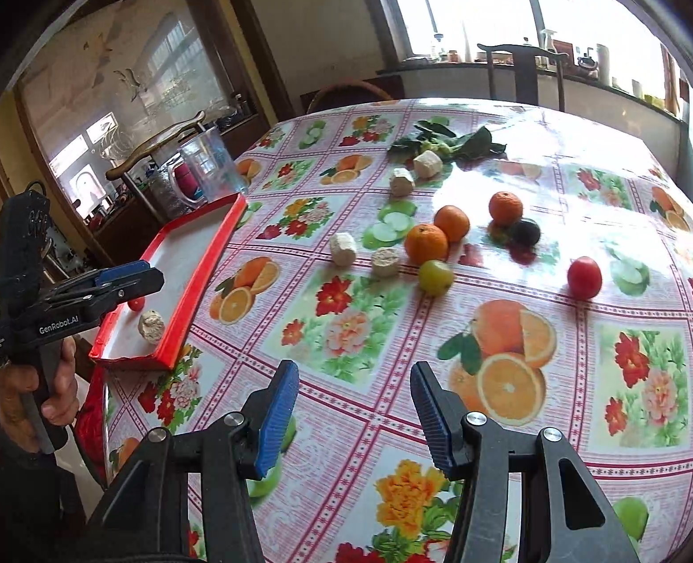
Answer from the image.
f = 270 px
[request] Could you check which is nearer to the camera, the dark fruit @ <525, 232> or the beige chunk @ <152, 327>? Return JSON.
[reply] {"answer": "dark fruit"}
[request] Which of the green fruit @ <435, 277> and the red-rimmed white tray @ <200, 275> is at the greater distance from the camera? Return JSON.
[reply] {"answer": "red-rimmed white tray"}
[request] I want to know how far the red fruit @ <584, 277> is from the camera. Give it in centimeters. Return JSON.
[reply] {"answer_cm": 14.4}
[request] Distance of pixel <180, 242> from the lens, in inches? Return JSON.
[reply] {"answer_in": 16.8}
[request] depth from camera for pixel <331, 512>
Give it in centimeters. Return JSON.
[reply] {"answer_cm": 11.4}
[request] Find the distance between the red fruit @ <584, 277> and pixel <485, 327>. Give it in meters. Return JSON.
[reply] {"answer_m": 0.090}
